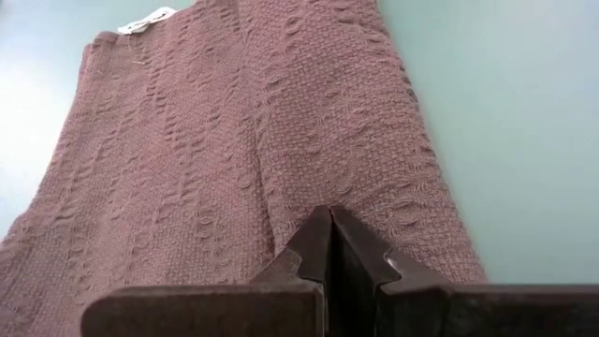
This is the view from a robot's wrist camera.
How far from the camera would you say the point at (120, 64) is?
20.5 centimeters.
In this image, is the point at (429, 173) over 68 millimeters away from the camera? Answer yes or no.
Yes.
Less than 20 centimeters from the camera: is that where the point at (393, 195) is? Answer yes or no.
Yes.
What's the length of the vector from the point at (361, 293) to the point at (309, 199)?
5.1 centimeters.
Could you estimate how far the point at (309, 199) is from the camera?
11.6 centimeters.
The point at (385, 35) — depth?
13.4 centimeters.
